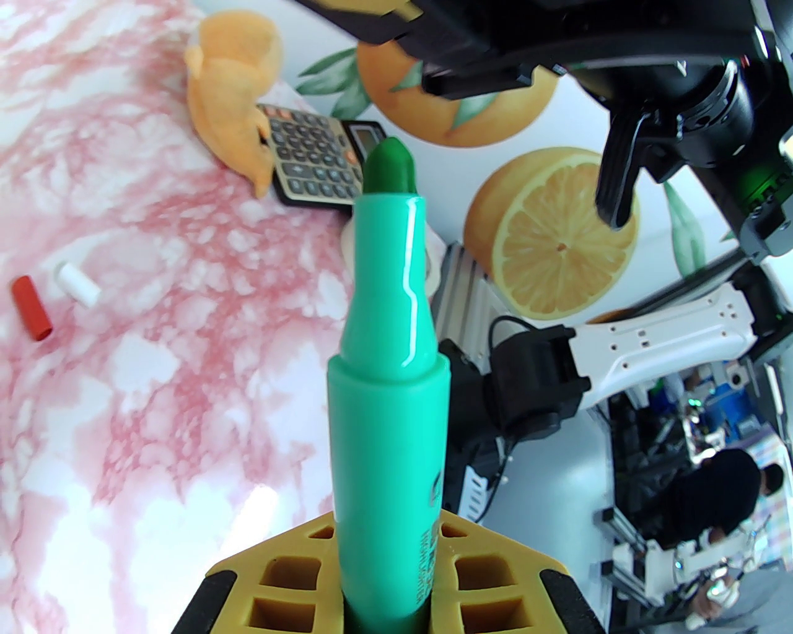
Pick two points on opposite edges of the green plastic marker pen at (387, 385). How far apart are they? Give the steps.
True size ≈ 1.4 cm
Endpoints: (328, 385), (449, 385)
Size in the image = 449 - 328 = 121 px
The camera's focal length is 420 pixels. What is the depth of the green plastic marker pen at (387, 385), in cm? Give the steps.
Depth = focal length × true size / size in the image = 420 × 1.4 / 121 = 4.9 cm
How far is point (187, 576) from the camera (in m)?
0.184
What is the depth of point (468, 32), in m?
0.062
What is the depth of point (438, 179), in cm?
58.0
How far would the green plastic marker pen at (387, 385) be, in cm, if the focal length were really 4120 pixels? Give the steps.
Depth = focal length × true size / size in the image = 4120 × 1.4 / 121 = 47.7 cm
